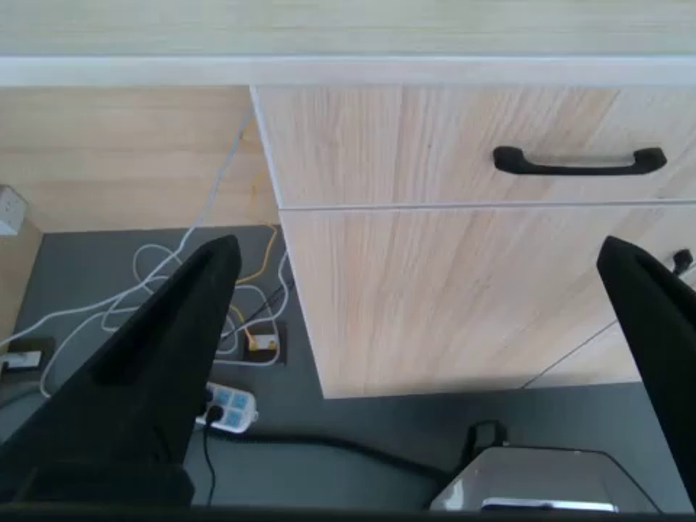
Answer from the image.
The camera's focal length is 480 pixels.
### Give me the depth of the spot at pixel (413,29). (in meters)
0.279

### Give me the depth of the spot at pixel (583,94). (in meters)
0.295

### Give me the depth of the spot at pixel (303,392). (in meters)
1.073

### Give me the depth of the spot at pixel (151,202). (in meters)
1.140

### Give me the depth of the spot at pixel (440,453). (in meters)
1.027

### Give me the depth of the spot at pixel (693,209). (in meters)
0.420

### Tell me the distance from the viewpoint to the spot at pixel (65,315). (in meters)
1.137

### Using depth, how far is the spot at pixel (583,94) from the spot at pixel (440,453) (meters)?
0.899

